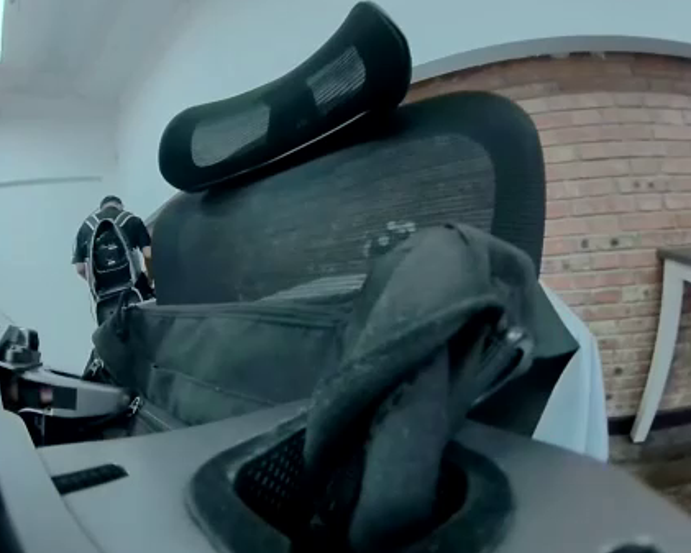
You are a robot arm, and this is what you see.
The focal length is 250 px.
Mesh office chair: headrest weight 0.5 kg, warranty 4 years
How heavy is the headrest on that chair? 0.5 kg
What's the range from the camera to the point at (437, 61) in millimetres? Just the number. 586
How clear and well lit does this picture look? It is a bit soft and hazy, with a cool tint and dark areas that hide some detail.
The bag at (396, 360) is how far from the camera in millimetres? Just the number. 68
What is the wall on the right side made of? Reddish brick
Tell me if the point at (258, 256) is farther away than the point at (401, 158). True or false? true
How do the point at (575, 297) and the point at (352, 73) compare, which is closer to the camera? point at (352, 73)
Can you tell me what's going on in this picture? A black mesh office chair with a headrest stands behind some dark fabric gear, while someone faces away in the background.
